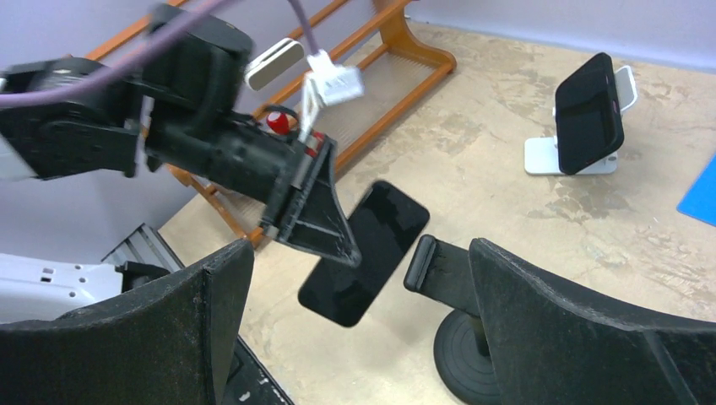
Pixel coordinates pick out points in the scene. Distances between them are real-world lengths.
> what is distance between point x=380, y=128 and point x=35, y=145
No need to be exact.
approx. 47 cm
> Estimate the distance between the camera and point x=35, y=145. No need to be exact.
approx. 24 cm
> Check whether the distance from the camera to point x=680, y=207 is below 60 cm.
yes
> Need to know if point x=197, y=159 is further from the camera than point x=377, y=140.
no
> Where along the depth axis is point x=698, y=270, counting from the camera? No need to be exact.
approx. 38 cm
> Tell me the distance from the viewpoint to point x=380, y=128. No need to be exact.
approx. 63 cm
